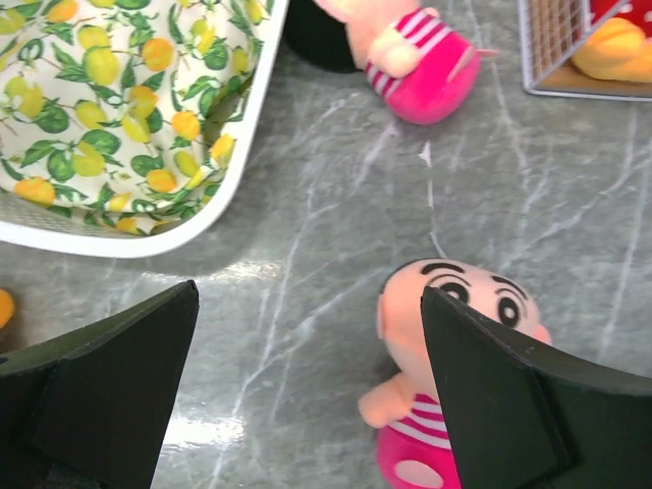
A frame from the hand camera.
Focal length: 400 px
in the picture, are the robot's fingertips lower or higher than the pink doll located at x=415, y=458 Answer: Higher
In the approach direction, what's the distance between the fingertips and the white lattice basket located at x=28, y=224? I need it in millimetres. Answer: Around 87 mm
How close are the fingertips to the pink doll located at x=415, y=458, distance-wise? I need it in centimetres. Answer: Around 18.1 cm
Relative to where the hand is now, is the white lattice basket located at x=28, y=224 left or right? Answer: Left
